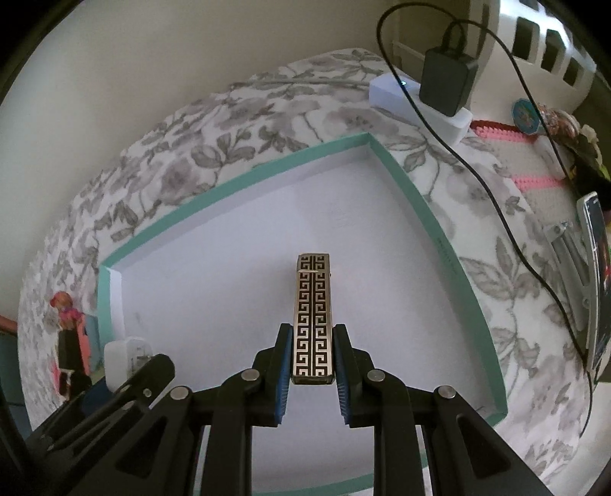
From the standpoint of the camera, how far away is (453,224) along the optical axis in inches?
6.27

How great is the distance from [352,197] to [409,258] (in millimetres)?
65

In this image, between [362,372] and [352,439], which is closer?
[362,372]

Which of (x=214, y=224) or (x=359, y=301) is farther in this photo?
(x=214, y=224)

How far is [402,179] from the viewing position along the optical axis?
0.494 ft

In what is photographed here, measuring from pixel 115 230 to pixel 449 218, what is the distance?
36.7 centimetres

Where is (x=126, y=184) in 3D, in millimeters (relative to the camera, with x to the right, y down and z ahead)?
(-272, -124, 253)

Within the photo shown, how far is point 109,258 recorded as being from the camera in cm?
17.5

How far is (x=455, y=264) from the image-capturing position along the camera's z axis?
125 mm

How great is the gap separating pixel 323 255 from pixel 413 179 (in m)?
0.112

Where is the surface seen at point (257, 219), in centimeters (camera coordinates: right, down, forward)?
(-4.2, -4.0, 18.5)

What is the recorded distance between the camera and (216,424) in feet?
0.175

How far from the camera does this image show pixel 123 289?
0.192m

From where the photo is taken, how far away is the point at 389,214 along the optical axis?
16.8 cm

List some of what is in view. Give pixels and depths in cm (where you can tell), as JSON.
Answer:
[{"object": "black charger", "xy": [447, 80]}, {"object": "adapter", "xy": [120, 363], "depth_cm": 10.4}, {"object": "white power strip", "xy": [416, 103]}]

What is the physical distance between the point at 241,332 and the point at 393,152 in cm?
20.0

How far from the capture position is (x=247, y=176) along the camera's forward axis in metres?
0.168
